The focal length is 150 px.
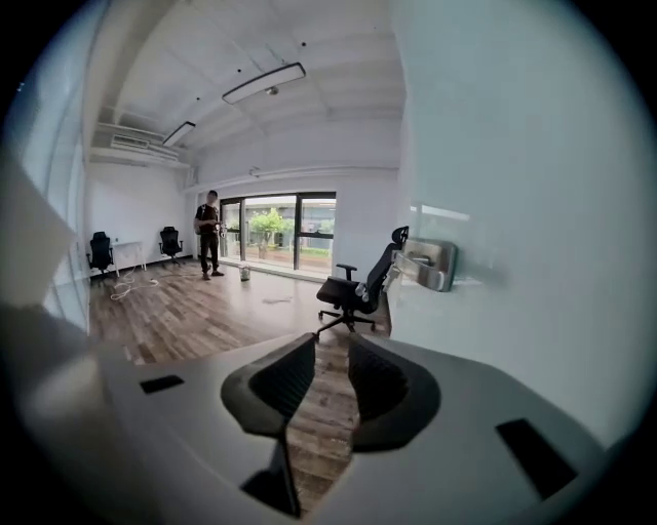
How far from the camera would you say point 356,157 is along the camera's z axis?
2.42m

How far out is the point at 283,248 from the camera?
12.598 ft

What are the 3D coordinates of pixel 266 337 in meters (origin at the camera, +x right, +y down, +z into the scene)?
(-0.625, 0.802, 1.413)

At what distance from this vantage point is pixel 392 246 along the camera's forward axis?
1539mm

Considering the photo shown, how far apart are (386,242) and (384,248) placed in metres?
0.12

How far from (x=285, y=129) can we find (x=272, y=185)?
1291 millimetres

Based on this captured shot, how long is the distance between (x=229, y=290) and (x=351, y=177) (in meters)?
3.02

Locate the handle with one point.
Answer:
(429, 264)

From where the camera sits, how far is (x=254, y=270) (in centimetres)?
371.7

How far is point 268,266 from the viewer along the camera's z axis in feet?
12.70

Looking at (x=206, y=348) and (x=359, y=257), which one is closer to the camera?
(x=206, y=348)

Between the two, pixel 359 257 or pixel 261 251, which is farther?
pixel 261 251

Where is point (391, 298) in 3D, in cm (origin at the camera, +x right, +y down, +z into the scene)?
(89.1, 55.1, 201.9)

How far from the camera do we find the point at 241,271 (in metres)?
2.97

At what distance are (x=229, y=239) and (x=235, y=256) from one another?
59.7cm

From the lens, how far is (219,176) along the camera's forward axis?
3.47 meters

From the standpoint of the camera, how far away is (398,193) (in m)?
2.13

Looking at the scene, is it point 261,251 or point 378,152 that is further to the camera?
point 261,251
